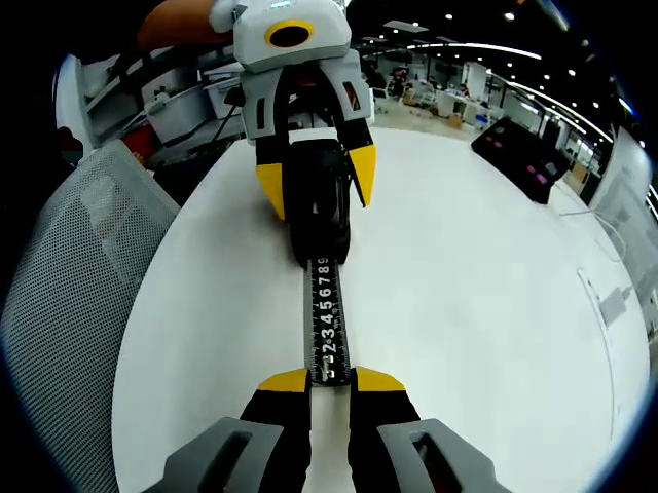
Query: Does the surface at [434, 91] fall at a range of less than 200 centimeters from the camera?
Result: no
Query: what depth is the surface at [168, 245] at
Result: around 20.6 centimeters
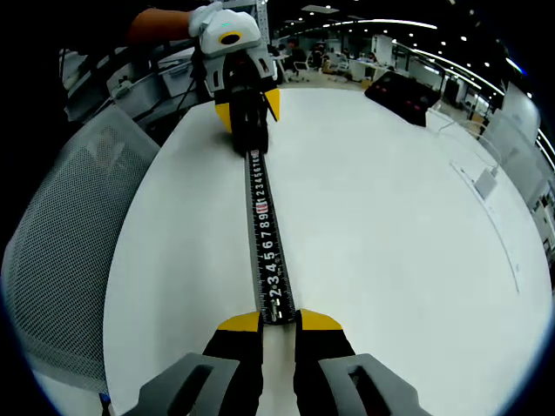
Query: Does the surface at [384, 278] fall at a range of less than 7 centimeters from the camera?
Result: no
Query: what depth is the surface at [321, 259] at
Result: around 14.5 centimeters
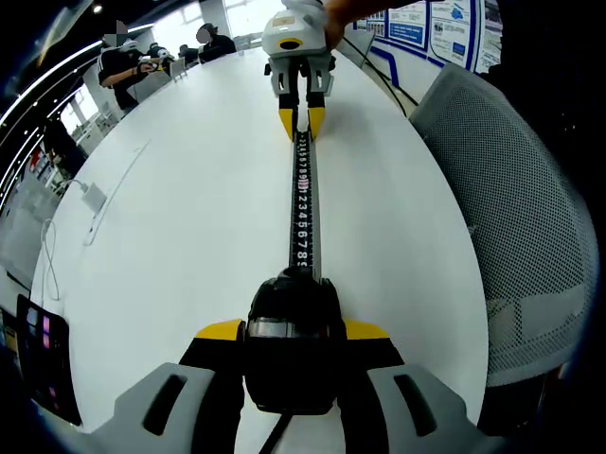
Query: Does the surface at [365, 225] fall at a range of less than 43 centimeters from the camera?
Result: yes
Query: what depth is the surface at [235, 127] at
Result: around 32.2 centimeters
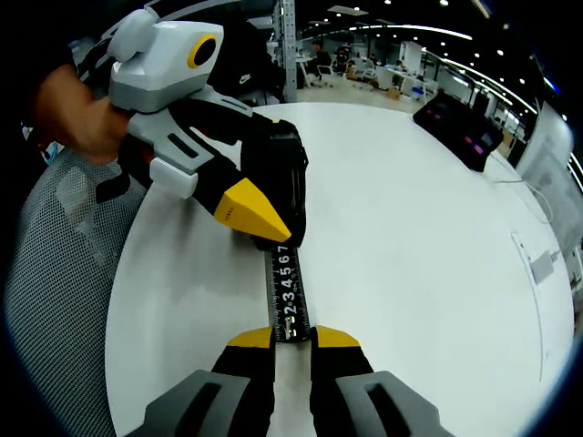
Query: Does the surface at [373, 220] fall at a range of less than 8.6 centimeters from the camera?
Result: no
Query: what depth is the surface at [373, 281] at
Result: around 14.4 centimeters
